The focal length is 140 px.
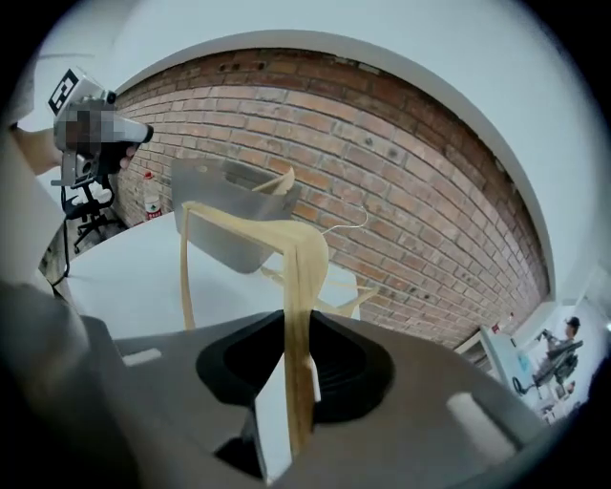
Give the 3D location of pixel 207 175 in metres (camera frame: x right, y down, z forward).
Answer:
(-0.205, -0.141, 0.262)

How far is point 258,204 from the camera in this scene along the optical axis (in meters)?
0.268

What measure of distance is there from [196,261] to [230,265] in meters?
0.104

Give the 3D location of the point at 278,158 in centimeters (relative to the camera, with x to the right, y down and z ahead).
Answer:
(-8.5, -28.7, 45.8)

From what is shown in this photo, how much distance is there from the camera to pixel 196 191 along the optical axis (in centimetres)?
29.1

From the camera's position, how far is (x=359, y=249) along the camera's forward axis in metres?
0.530

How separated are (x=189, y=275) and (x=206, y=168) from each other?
1.246 feet

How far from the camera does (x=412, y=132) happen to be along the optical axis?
321mm

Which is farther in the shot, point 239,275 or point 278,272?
point 278,272

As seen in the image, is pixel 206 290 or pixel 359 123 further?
pixel 359 123

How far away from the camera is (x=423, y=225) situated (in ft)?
1.419

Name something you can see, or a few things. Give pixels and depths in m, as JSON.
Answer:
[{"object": "container", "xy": [221, 244], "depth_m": 0.338}]

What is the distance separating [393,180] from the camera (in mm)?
404

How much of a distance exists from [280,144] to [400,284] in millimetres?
733

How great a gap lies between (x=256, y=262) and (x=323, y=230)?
272 mm

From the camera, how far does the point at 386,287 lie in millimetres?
569

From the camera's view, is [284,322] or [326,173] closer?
[284,322]

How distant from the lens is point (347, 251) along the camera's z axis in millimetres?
545
